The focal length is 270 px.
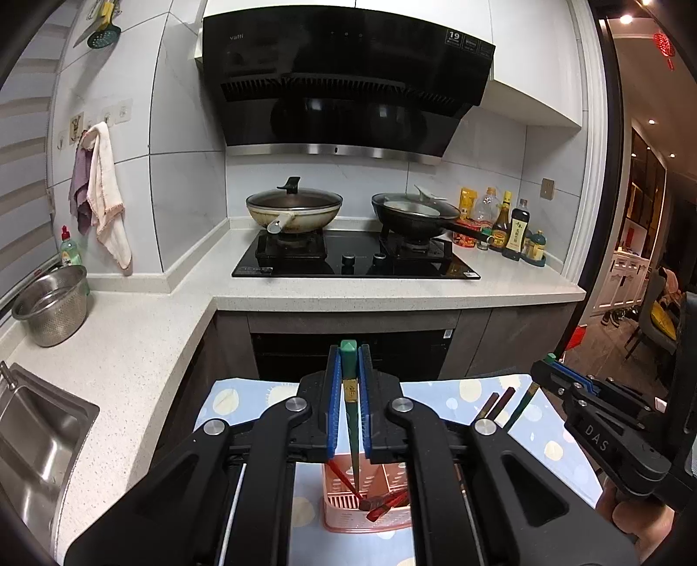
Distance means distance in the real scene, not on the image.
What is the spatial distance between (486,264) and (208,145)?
3.659 feet

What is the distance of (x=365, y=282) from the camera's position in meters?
0.72

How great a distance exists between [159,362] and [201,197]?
611 mm

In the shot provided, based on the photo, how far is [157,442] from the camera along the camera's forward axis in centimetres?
27.6

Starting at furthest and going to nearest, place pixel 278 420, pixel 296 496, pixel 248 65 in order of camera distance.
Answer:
pixel 248 65, pixel 296 496, pixel 278 420

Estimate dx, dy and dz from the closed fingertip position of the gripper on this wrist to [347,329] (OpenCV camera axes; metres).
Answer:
(-0.004, 0.089, 0.573)

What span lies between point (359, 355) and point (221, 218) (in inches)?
42.41

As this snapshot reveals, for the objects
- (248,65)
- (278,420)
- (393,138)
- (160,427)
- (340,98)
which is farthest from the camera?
(393,138)

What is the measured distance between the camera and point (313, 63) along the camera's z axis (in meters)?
0.58

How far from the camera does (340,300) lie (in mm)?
646

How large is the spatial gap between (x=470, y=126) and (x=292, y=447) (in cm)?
135.6

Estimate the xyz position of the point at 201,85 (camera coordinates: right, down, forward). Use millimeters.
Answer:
(-473, -632, 583)

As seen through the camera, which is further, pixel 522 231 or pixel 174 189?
pixel 522 231

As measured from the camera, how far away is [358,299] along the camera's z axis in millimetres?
651

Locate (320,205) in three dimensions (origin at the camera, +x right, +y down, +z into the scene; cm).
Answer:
(-8.6, -23.3, 78.3)

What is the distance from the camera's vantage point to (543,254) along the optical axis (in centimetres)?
99.6

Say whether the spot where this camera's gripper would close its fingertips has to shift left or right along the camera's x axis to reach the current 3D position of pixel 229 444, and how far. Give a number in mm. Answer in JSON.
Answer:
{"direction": "left", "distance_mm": 35}

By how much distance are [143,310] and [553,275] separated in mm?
1427

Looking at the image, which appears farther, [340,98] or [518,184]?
[518,184]

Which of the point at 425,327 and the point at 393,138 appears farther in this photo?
the point at 393,138

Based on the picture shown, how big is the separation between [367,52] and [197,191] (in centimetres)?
68.4

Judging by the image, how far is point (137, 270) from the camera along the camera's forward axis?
54.9 cm

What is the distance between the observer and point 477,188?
115.1 centimetres

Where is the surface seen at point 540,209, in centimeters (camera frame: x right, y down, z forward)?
(92.6, -35.5, 102.1)

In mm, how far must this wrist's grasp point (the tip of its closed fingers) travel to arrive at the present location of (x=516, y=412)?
173

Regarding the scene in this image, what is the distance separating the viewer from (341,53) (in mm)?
557

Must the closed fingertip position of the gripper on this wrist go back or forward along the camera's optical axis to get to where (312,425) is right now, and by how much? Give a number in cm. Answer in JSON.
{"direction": "back", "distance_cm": 5.7}
